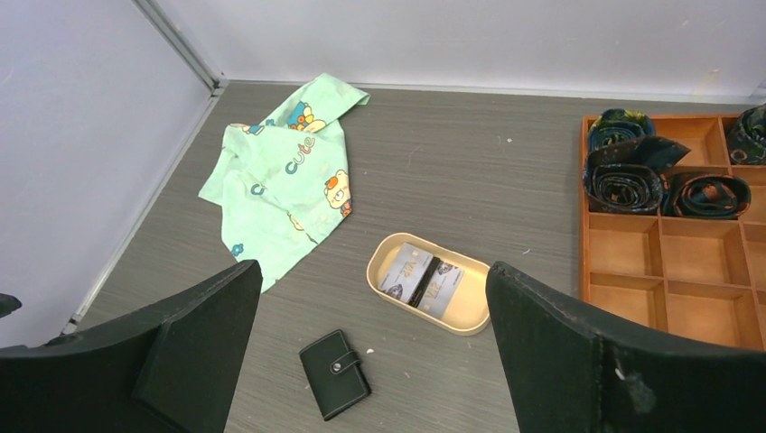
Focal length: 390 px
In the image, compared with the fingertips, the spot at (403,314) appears lower.
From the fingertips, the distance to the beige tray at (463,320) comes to 44 cm.
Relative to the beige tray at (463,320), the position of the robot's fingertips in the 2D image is higher.
